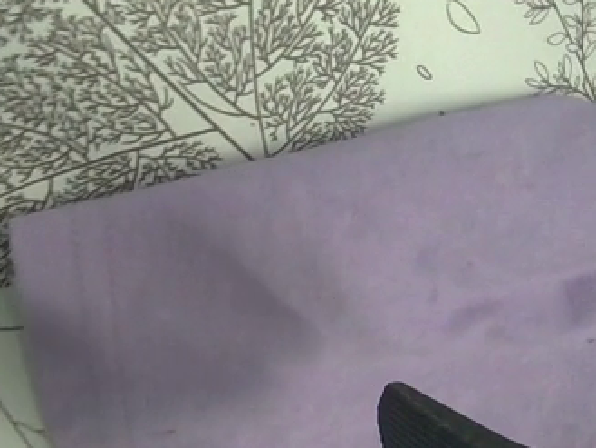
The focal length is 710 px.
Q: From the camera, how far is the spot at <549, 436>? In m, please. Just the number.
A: 0.205
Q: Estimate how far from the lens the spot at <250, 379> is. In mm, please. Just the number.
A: 180
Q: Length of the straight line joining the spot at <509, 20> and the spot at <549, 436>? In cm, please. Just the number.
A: 11.0
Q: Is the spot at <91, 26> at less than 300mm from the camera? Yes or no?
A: yes
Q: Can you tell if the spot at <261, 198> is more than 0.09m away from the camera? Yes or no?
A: yes
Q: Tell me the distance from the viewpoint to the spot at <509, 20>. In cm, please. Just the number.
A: 17.9
